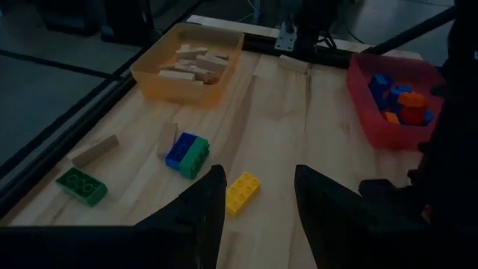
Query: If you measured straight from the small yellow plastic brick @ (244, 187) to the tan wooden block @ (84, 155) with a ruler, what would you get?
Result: 0.261 meters
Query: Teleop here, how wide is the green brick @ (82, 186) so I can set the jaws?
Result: 0.033 meters
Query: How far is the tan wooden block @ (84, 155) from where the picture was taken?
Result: 0.383 meters
